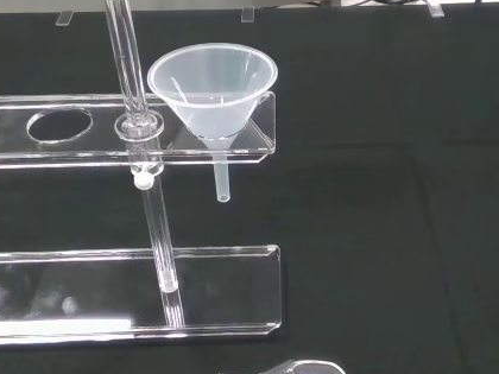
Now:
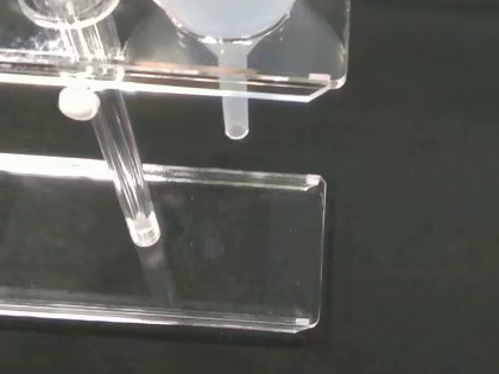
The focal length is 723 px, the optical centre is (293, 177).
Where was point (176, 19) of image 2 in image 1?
[192, 130]
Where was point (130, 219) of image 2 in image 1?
[160, 270]
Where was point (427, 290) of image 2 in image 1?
[347, 302]
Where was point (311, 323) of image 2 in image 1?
[276, 324]
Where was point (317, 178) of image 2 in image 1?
[274, 246]
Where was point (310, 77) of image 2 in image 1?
[258, 149]
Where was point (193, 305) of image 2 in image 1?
[202, 323]
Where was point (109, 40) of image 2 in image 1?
[160, 144]
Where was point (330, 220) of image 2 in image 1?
[285, 270]
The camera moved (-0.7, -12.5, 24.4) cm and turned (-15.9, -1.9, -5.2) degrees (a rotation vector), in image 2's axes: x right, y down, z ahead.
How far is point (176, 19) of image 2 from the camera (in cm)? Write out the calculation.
Match in image 1: (192, 130)
Lens distortion: small
With the camera's turn undone = (192, 130) rotated by (15.9, 1.9, 5.2) degrees = (225, -88)
Shift in y = -88 - 19 = -107 px
Pixels from centre = -88 - 177 = -265 px
Depth = (focal length * move down - pixels from centre * move ahead) / shift = (723 * (-12.5) - (-265) * 24.4) / (-107) = (-9037.5 - (-6466)) / (-107) = -2571.5 / (-107) = 24.0 cm
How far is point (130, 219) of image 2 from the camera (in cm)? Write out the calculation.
Match in image 1: (160, 270)
Lens distortion: small
With the camera's turn undone = (160, 270) rotated by (15.9, 1.9, 5.2) degrees = (185, 57)
Shift in y = 57 - 219 = -162 px
Pixels from centre = 57 - 177 = -120 px
Depth = (focal length * move down - pixels from centre * move ahead) / shift = (723 * (-12.5) - (-120) * 24.4) / (-162) = (-9037.5 - (-2928)) / (-162) = -6109.5 / (-162) = 37.7 cm
